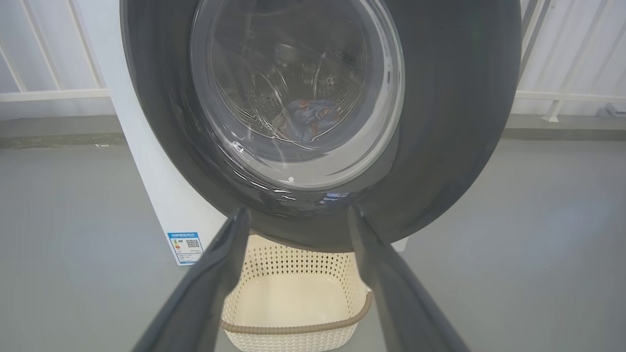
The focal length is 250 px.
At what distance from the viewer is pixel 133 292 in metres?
0.558

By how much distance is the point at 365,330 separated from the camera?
0.512 metres

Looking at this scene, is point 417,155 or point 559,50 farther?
point 559,50

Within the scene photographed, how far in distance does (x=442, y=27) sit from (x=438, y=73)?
0.130 feet

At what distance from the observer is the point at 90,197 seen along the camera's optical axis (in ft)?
2.592

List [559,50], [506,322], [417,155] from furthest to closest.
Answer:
[559,50] → [506,322] → [417,155]

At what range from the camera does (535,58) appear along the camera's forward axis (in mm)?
1184

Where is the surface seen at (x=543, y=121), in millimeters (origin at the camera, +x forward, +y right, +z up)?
(1347, 1249, 295)

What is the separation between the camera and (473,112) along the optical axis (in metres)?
0.234

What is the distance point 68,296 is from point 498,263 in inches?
40.73

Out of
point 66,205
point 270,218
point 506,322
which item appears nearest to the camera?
point 270,218

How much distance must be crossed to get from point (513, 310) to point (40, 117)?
1847 millimetres

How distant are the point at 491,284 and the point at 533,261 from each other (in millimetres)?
171

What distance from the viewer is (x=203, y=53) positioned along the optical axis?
0.363 metres

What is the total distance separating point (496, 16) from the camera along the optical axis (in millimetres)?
191

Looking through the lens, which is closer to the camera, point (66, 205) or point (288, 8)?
point (288, 8)

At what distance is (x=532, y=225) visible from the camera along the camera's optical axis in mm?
787

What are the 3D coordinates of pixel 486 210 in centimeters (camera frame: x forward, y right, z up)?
(84.7, 57.4, -11.6)

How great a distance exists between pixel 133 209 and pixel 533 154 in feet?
5.505

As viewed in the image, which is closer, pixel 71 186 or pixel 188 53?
pixel 188 53

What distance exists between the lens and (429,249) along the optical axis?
698 millimetres

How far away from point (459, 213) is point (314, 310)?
56.9 cm

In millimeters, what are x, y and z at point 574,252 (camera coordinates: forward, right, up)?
(695, 728, -213)
